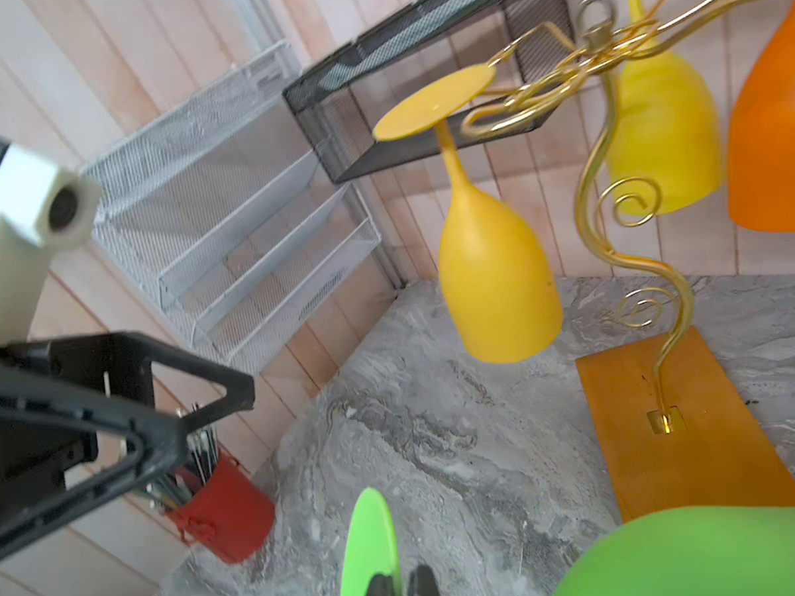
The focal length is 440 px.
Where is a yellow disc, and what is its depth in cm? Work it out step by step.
Pixel: (456, 89)
Endpoints: (378, 139), (490, 66)
Apparent size = sqrt((490 - 378)^2 + (139 - 66)^2) = 134 px
Actual size: about 8.2 cm
Distance from the camera = focal length * actual size / apparent size = 440 * 8.2 / 134 = 26.9 cm
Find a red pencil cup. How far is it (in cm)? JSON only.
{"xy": [226, 517], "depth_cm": 54.5}
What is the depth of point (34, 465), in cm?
15.3
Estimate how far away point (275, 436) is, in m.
0.796
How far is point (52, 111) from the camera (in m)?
0.545
